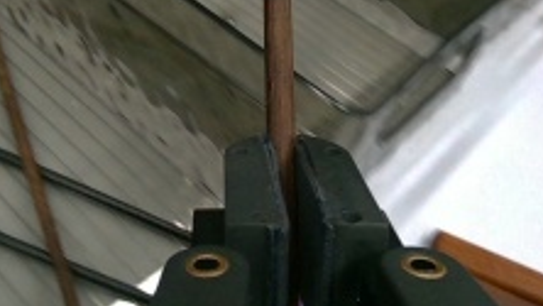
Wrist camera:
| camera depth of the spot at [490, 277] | 234 mm |
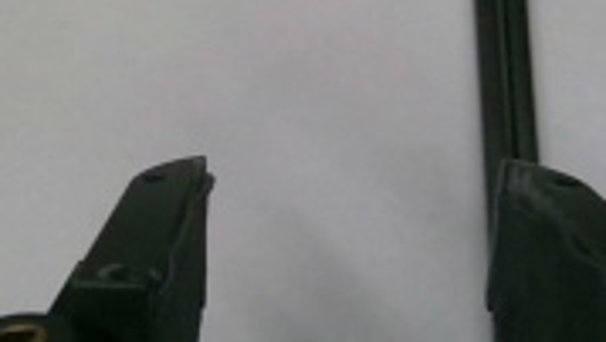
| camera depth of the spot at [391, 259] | 162 mm |
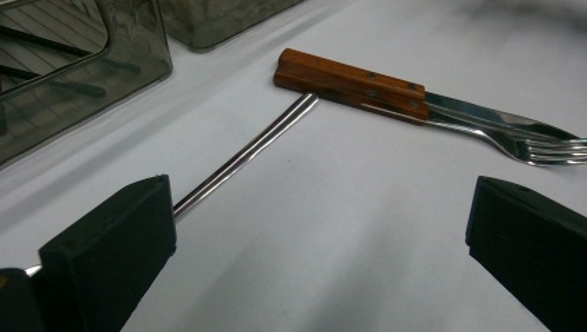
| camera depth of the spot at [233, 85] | 188 mm |
